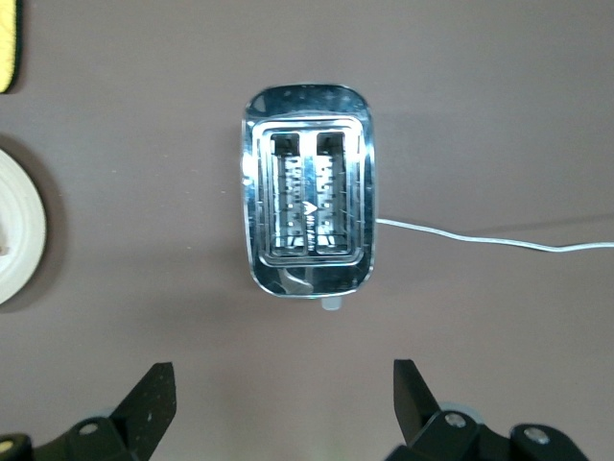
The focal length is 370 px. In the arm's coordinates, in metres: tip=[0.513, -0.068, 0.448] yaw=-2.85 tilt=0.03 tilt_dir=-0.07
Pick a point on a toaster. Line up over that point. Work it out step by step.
Toaster: pixel (309, 190)
Going straight down, the gripper lands at: (303, 258)
Error right in the picture ≈ 0.008 m
Error up in the picture ≈ 0.078 m
Picture right, in the arm's axes = (cos(yaw), sin(yaw)) = (cos(-2.85), sin(-2.85)) = (-0.958, -0.287)
Picture up, in the arm's axes = (-sin(yaw), cos(yaw)) = (0.287, -0.958)
Move = error right × picture right + error up × picture up = 0.008 × (-0.958, -0.287) + 0.078 × (0.287, -0.958) = (0.015, -0.077) m
Target = tip + move = (0.513, -0.068) + (0.015, -0.077) = (0.528, -0.145) m
Distance to move = √(0.015² + (-0.077)²) = 0.078 m
Lined up before moving (within 0.02 m)? 0.078 ≥ 0.02, so no
